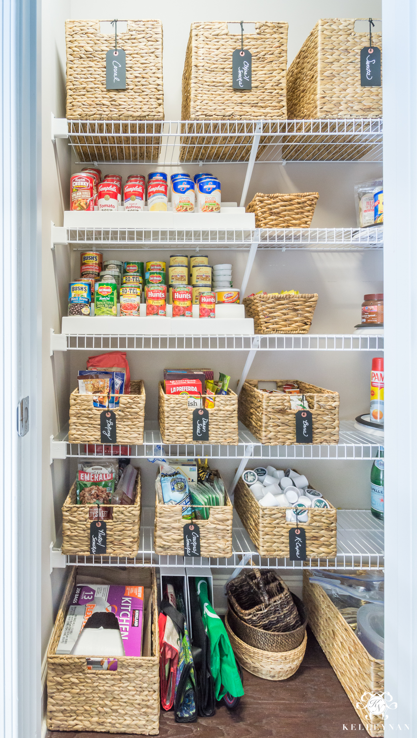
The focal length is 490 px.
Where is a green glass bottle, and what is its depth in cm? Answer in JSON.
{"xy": [377, 486], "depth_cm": 173.6}
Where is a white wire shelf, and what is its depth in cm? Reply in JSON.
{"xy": [220, 238], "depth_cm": 162.4}
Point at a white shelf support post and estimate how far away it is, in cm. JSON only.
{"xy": [251, 161], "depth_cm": 157.0}
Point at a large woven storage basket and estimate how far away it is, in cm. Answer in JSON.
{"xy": [105, 688], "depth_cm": 135.7}
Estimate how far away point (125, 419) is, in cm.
147.6
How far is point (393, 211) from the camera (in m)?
0.805
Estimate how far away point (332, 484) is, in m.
1.837
